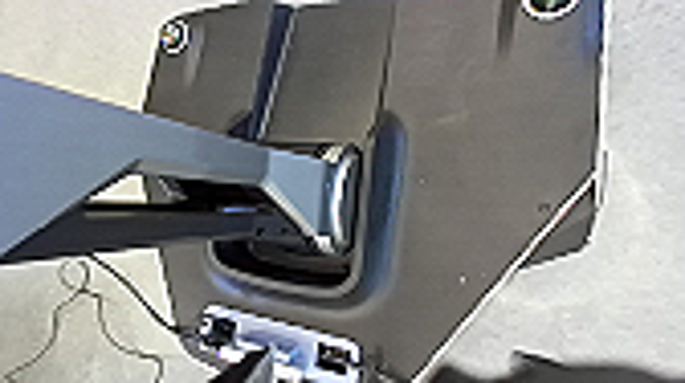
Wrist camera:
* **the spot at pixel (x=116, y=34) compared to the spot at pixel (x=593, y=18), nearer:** The spot at pixel (x=593, y=18).
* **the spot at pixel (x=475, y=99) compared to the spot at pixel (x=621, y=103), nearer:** The spot at pixel (x=475, y=99).
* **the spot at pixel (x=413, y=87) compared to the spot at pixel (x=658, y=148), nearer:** The spot at pixel (x=413, y=87).
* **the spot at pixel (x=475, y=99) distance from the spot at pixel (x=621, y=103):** 35.4 centimeters.
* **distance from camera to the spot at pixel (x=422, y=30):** 44.5 centimeters.
